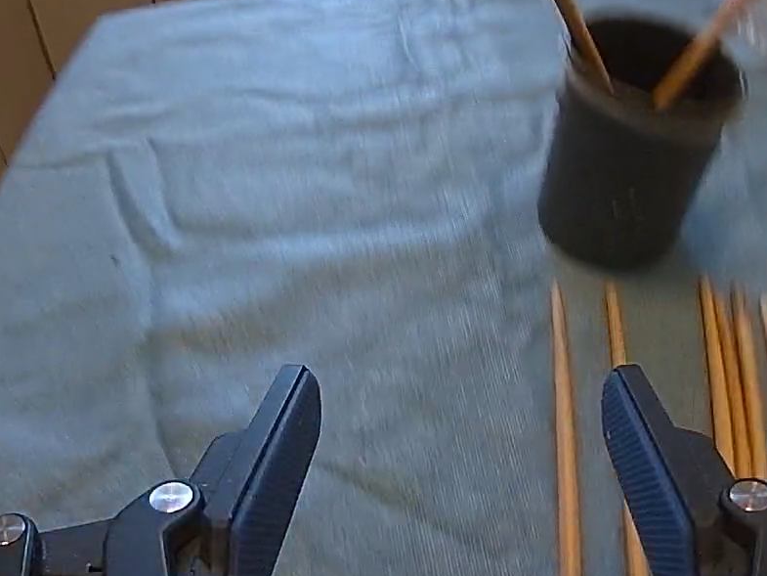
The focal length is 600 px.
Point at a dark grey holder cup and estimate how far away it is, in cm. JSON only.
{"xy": [622, 173], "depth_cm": 24.1}
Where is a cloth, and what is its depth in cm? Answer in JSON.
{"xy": [242, 186], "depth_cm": 31.3}
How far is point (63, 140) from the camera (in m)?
0.338
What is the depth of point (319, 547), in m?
0.184
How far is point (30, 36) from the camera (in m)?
1.194
